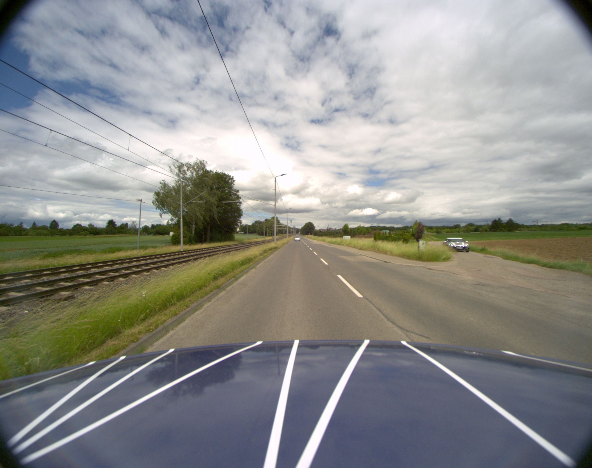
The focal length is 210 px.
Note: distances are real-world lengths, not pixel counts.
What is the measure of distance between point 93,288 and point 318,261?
401 inches

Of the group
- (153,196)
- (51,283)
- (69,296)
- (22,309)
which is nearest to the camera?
(22,309)

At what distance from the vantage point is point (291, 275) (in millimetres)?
8748

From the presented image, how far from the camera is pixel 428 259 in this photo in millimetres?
12405

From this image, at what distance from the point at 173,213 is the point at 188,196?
4275mm

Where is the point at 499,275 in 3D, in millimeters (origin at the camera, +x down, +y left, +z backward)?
(1632, -8491, -8729)

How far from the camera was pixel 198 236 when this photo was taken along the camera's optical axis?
45.9 metres

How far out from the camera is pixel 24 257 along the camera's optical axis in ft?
52.7

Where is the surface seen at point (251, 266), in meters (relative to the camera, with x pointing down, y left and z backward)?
(1.58, 2.35, -10.79)

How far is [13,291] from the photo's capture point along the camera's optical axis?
6.90 meters

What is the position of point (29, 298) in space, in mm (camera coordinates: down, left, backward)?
(1889, 8163, -6346)

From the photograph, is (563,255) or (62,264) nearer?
(62,264)

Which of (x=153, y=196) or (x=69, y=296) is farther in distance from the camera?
(x=153, y=196)

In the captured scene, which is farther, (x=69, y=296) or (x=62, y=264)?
(x=62, y=264)

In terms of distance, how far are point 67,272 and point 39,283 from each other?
368 centimetres

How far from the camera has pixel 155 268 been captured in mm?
11865

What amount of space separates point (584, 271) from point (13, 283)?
2225 centimetres

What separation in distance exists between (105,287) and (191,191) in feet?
108

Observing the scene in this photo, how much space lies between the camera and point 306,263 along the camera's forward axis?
1229 cm

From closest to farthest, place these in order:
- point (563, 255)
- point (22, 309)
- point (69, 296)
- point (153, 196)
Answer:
point (22, 309)
point (69, 296)
point (563, 255)
point (153, 196)

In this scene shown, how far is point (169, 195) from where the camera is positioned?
38506 mm

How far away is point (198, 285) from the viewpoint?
5.97 metres

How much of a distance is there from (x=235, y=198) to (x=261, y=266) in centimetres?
3788
